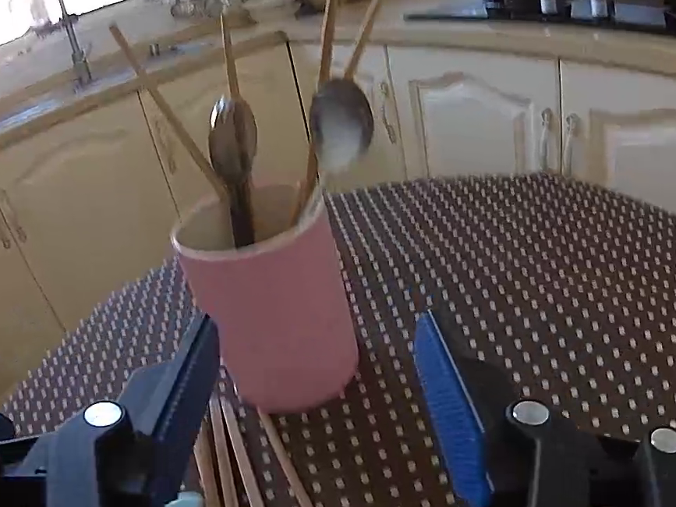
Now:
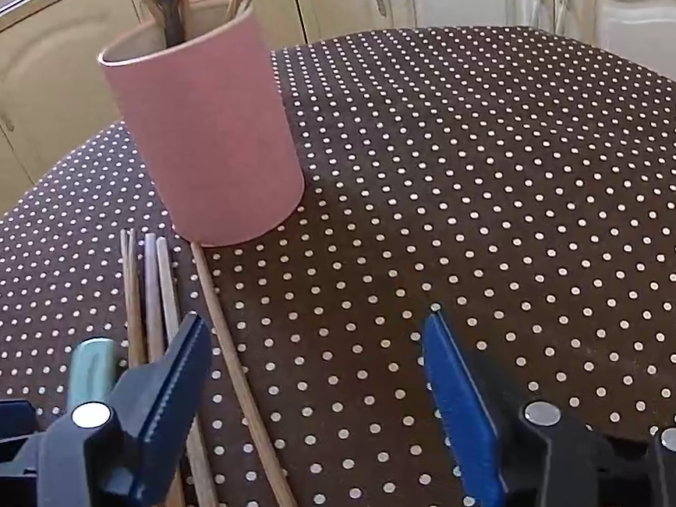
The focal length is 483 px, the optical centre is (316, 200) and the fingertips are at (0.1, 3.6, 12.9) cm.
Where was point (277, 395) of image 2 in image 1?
out of view
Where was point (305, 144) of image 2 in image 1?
[354, 311]
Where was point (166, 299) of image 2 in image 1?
[239, 459]
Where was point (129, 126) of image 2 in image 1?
[200, 308]
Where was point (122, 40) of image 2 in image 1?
[190, 217]
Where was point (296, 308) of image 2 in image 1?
[365, 469]
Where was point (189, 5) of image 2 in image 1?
[253, 187]
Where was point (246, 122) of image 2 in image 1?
[316, 311]
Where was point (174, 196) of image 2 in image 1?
[243, 371]
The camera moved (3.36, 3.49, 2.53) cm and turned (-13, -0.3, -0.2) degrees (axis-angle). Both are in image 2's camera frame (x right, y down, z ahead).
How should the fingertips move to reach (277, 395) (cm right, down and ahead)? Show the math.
Match in image 1: out of view, so can't triangulate
Depth ~ 17.5 cm
Right of the camera ~ -1.5 cm
Down from the camera ~ 7.5 cm
Offset = (right, down, depth) - fingertips = (-1.5, 7.5, 17.5) - (0.1, 3.6, 12.9) = (-1.6, 3.9, 4.6) cm
Would the fingertips close on that exact spot? no
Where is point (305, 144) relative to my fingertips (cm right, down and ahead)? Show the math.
Match in image 1: (354, 311)
Lens distortion: small
Corrected for the turn = (354, 311) rotated by (13, 0.3, 0.2) degrees = (355, 200)
Parallax in y = 200 - 144 = 56 px
Pixels from centre = 200 - 200 = 0 px
Depth = (focal length * move down - pixels from centre * move ahead) / parallax = (483 * 3.49 - 0 * 2.53) / 56 = (1685.67 - 0) / 56 = 1685.67 / 56 = 30.1 cm
Right of the camera = (x - centre x) * depth / focal length = (305 - 316) * 30.1 / 483 = -0.7 cm
Down from the camera = (y - centre y) * depth / focal length = (144 - 200) * 30.1 / 483 = -3.5 cm
Offset = (right, down, depth) - fingertips = (-0.7, -3.5, 30.1) - (0.1, 3.6, 12.9) = (-0.8, -7.1, 17.2) cm
Would the fingertips close on that exact spot? no
